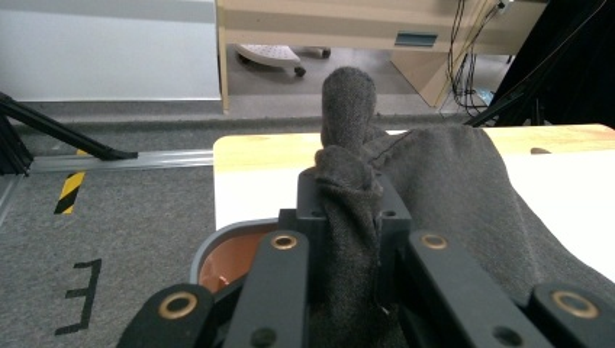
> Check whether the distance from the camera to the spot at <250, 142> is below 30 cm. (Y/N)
N
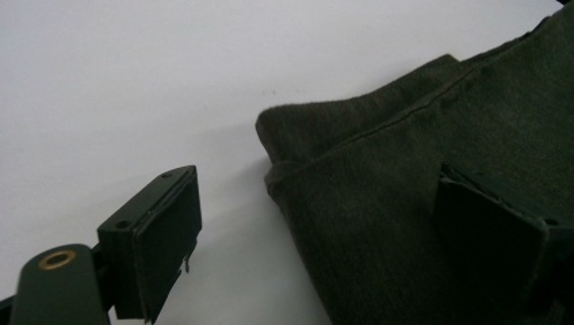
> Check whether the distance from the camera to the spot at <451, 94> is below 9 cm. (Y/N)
N
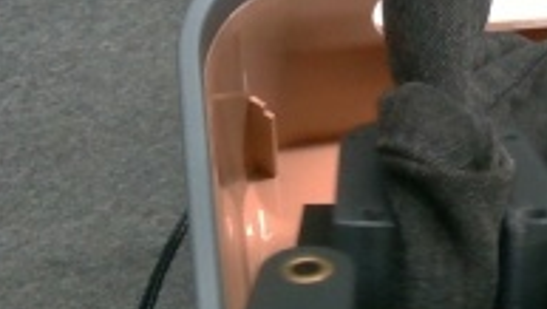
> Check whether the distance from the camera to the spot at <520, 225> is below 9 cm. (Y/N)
Y
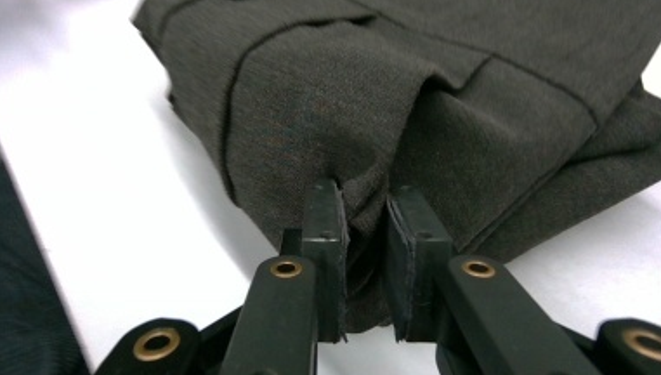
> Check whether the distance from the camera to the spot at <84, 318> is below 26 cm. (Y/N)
Y
